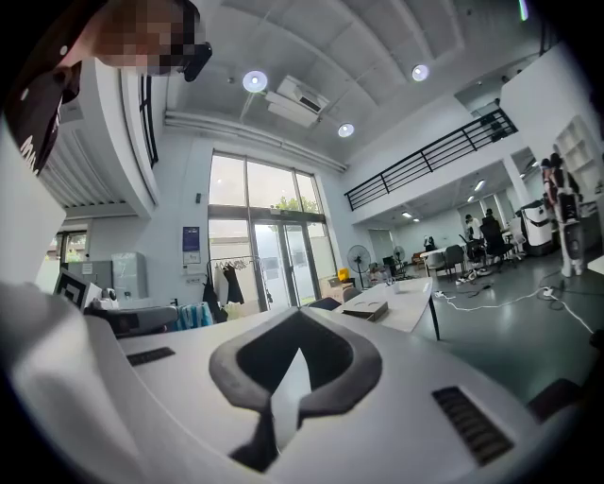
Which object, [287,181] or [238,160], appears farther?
[287,181]

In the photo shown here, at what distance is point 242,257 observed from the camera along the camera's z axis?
268.2 centimetres

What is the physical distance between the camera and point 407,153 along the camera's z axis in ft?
11.621

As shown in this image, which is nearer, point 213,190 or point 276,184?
point 213,190

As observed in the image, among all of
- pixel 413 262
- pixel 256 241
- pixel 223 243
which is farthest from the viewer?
pixel 413 262

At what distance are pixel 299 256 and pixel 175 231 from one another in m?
2.891

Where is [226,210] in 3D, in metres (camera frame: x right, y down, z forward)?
(-1.715, -0.634, 2.934)

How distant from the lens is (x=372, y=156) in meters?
4.561

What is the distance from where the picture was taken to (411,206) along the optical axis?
4474 mm

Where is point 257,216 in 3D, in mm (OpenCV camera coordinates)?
(-1128, -527, 3341)

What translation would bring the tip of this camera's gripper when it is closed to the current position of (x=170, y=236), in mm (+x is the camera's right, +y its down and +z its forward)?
(-2291, -85, 1822)

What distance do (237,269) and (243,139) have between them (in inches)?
136.36

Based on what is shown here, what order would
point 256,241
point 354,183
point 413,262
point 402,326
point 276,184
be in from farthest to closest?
point 413,262, point 354,183, point 276,184, point 256,241, point 402,326

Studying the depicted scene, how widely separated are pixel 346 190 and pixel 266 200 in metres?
3.478

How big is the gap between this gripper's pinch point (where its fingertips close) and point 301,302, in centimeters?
369.4

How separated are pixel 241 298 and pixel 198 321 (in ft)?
3.246

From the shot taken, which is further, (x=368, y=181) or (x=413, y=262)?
(x=413, y=262)

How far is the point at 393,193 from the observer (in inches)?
158.35

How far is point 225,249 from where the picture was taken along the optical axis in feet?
8.994

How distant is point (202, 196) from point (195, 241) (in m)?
0.950

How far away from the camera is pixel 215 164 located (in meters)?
3.070

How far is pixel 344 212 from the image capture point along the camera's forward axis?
5.179 meters

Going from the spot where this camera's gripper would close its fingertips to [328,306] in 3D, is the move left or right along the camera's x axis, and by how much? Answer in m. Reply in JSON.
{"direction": "right", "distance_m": 0.220}

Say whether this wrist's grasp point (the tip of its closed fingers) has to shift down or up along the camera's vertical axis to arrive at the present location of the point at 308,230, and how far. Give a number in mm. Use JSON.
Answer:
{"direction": "up", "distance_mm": 310}

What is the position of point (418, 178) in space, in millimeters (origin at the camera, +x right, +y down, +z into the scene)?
(3363, -1772, 3329)

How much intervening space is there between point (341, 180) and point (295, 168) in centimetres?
216.6

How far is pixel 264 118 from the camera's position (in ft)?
12.234
